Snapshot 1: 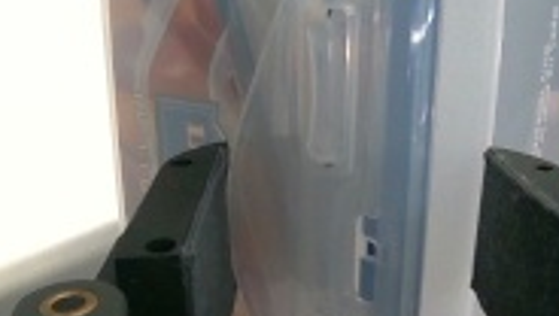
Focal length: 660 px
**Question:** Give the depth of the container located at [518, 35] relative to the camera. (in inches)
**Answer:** 6

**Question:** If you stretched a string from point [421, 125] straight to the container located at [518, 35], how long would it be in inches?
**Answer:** 3

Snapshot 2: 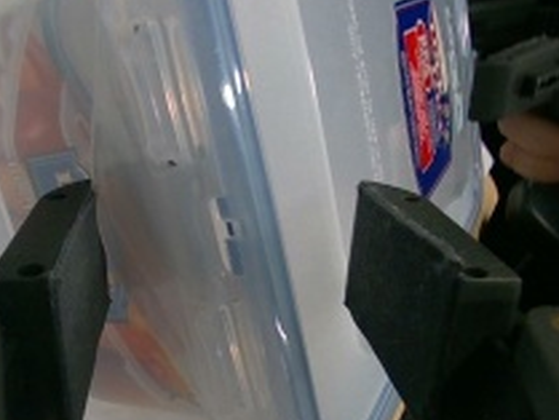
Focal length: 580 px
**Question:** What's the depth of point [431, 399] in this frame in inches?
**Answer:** 3

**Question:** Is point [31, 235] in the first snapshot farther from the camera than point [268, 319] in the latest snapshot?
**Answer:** yes

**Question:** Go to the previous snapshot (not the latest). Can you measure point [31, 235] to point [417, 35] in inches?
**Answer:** 13

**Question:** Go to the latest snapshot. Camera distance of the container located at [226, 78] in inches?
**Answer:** 4

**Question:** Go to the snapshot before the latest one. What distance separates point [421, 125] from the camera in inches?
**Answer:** 4

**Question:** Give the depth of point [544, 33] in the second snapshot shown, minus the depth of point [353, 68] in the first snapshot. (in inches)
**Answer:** 7

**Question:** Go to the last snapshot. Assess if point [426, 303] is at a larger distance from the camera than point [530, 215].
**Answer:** no

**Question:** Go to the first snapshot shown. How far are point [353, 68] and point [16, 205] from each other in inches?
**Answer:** 14

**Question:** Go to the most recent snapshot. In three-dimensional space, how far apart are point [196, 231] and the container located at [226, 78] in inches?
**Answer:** 1

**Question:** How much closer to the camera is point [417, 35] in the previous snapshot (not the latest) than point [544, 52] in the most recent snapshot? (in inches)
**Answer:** 5

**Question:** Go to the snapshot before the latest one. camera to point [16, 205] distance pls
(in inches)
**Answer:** 16

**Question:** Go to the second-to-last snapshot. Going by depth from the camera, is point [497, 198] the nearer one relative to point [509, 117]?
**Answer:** yes

